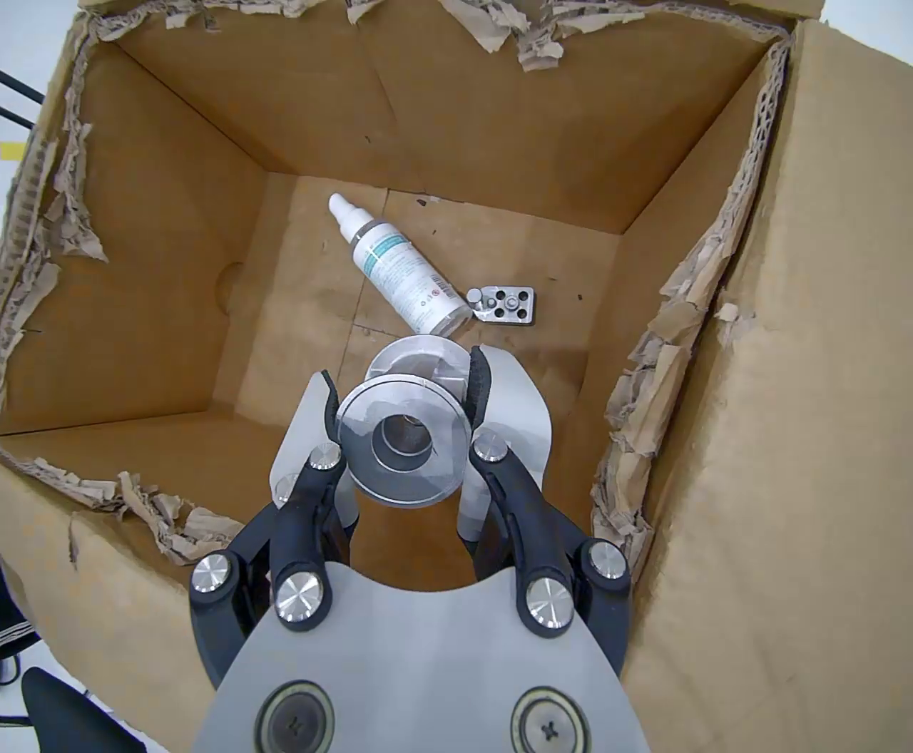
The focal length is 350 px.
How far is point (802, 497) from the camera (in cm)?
8.8
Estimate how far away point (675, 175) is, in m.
0.155
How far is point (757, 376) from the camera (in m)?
0.091
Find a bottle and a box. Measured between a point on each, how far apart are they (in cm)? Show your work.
Bottle: at (398, 277), depth: about 23.2 cm
Box: at (499, 141), depth: about 17.5 cm
Gap across the image: about 8.3 cm
Depth gap = 23.2 - 17.5 = 5.7 cm
Straight-line distance = sqrt(gap across the image^2 + depth gap^2) = sqrt(8.3^2 + 5.7^2) = 10.1 cm
